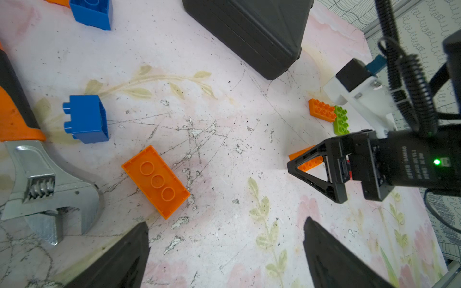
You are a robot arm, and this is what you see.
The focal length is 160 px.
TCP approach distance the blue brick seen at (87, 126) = 5.9 cm.
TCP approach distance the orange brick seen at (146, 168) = 6.8 cm.
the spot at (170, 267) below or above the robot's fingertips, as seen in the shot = Below.
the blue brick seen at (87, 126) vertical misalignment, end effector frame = 3.8 cm up.
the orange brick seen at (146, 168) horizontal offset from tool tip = 7.9 cm to the left.
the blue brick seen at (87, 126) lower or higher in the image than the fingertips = Higher.
